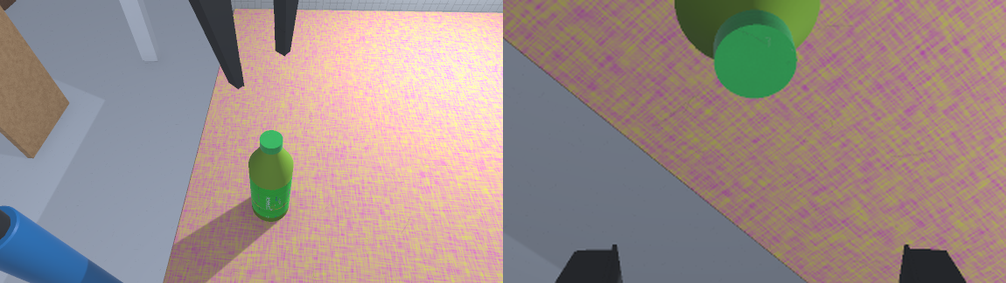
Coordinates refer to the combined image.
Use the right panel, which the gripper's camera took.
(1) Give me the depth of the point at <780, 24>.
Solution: 226 millimetres
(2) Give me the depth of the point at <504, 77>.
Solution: 1328 millimetres
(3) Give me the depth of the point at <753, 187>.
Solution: 497 millimetres
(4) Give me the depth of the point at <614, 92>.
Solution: 441 millimetres
